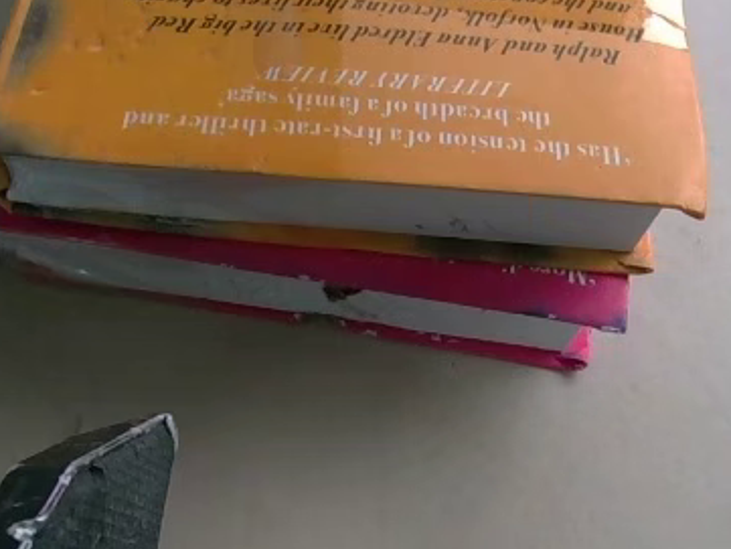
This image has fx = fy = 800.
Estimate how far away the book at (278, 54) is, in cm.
15.8
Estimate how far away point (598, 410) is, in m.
0.198
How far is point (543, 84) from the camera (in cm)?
15.2
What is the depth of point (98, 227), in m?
0.174
